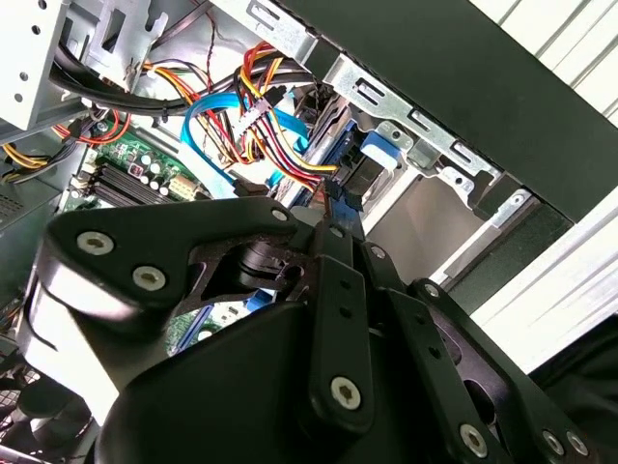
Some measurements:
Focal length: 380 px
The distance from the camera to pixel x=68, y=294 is 6.5 cm.
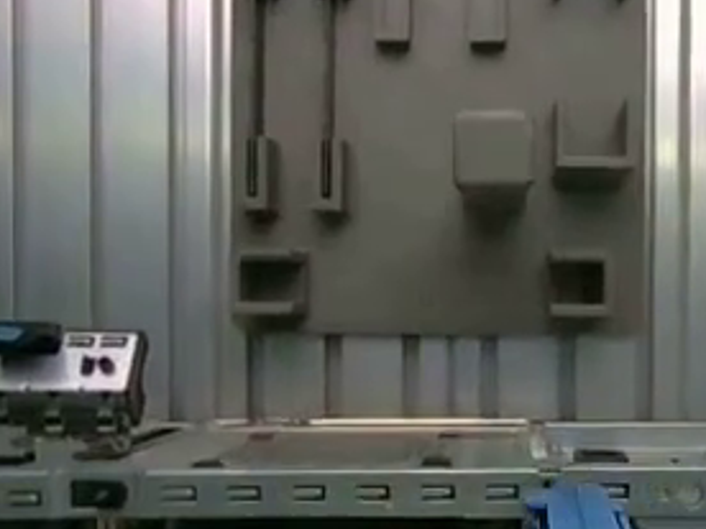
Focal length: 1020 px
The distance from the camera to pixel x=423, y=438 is 43.1 cm.
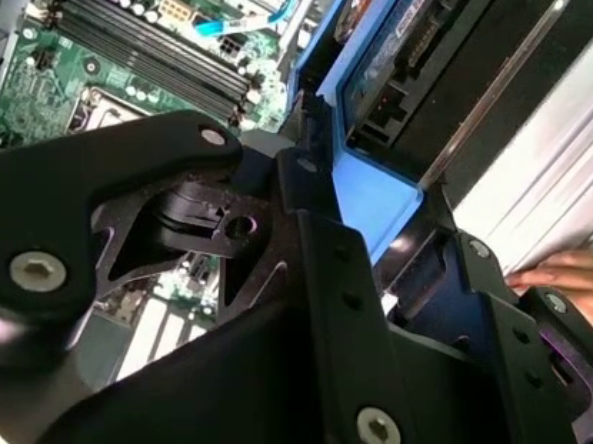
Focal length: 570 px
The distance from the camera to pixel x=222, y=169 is 10.4 cm.
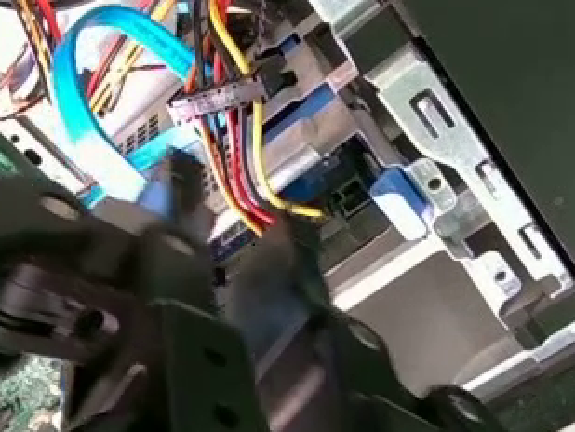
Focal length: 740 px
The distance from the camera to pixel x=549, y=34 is 16.3 cm.
